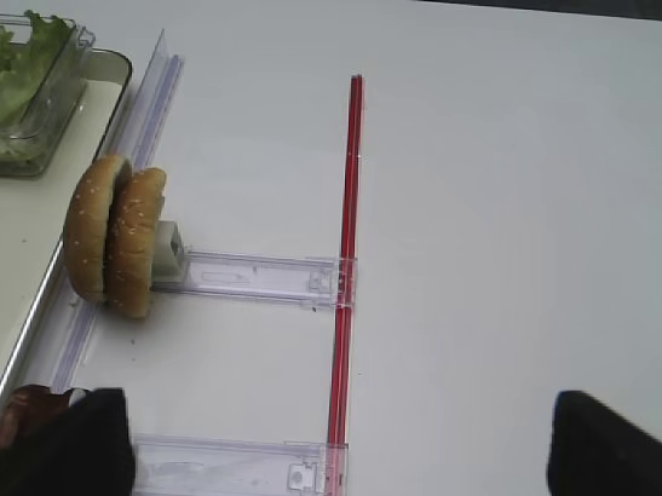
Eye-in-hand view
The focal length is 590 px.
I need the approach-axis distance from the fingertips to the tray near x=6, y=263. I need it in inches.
10.7 in
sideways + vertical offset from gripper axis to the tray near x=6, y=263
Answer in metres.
0.220 m to the left / 0.065 m down
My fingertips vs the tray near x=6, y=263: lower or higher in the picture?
lower
